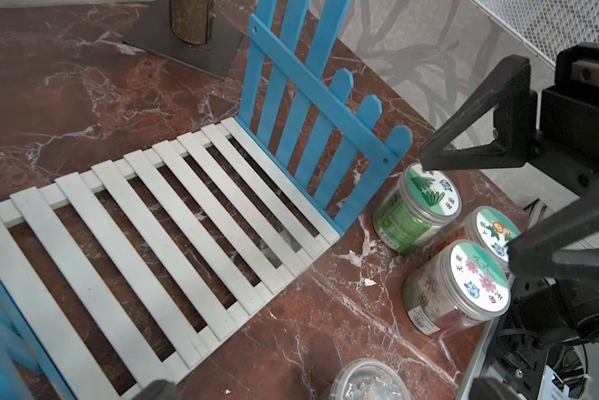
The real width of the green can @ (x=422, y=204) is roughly 7.5 cm.
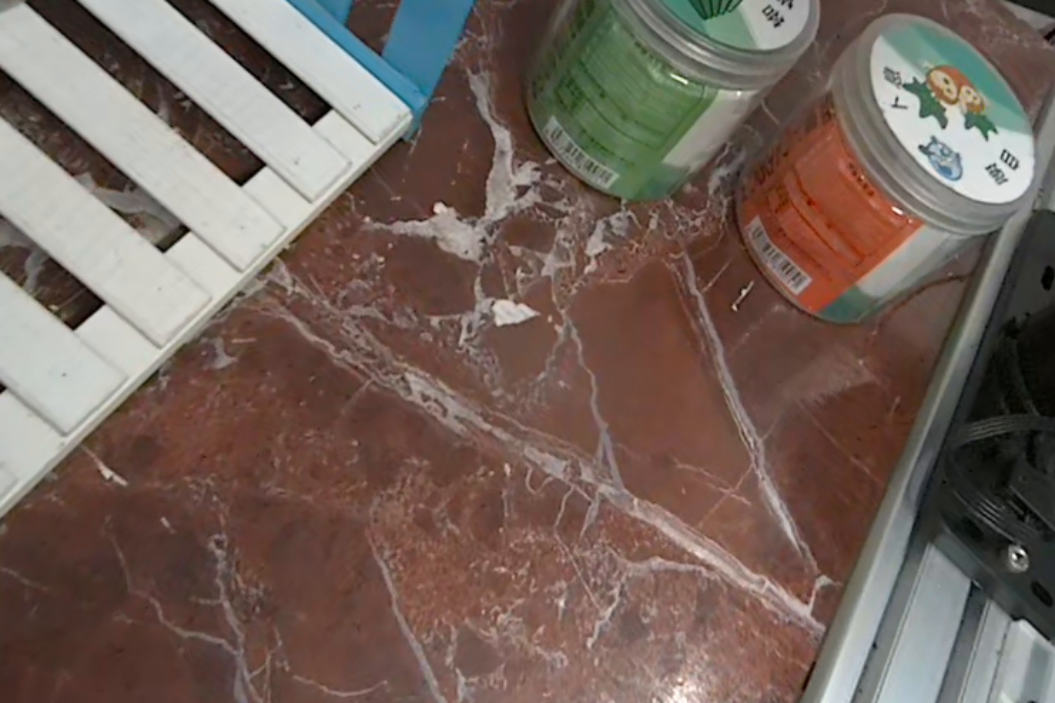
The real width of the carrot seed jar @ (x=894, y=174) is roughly 7.3 cm.
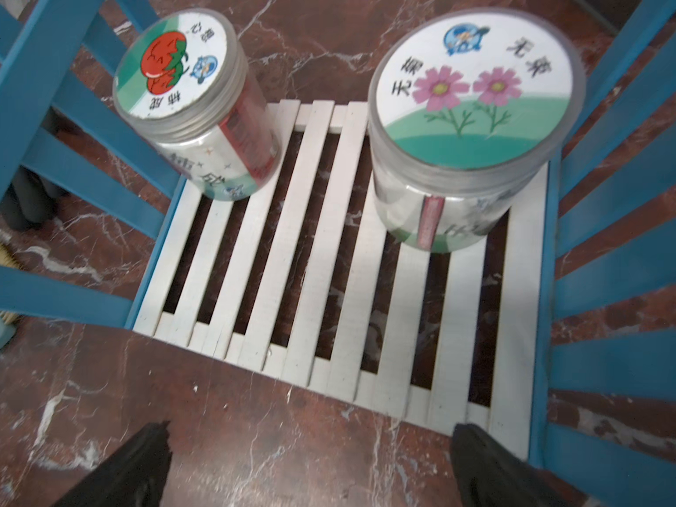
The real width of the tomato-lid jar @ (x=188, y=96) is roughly 7.4 cm.
